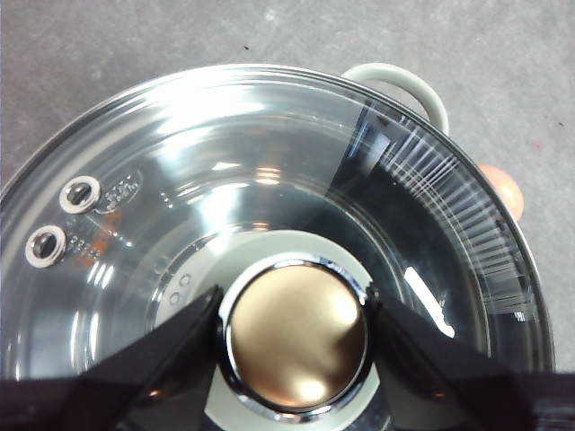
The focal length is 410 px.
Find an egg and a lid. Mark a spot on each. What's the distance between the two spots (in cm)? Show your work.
Egg: at (501, 180), depth ≈ 32.2 cm
Lid: at (208, 171), depth ≈ 19.5 cm
Difference in the image plane ≈ 20.4 cm
Depth difference = 32.2 − 19.5 = 12.7 cm
Straight-line distance = √(difference in the image plane² + depth difference²) = √(20.4² + 12.7²) = 24.0 cm
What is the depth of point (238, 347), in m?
0.106
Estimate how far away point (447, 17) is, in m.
0.394
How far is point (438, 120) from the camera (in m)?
0.223
